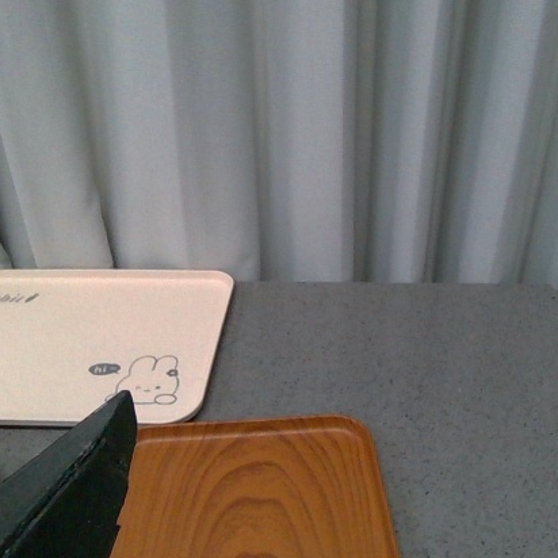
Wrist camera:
lateral and vertical TCP move to the orange tray at (243, 509) - Left by 5 cm, then down by 28 cm
